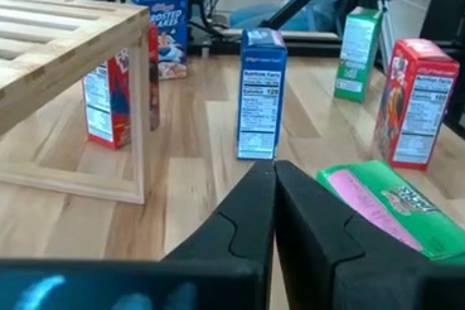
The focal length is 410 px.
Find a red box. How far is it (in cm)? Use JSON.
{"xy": [424, 69], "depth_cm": 38.7}
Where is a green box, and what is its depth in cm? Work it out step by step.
Location: (362, 24)
Edges: (348, 98), (366, 9)
Size in pixels = sqrt((366 - 348)^2 + (98 - 9)^2) = 91 px
Real size ≈ 12.6 cm
Depth = focal length * real size / size in pixels = 410 * 12.6 / 91 = 56.8 cm
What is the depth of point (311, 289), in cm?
7.2
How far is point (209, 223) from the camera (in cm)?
6.9
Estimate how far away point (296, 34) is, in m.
0.865
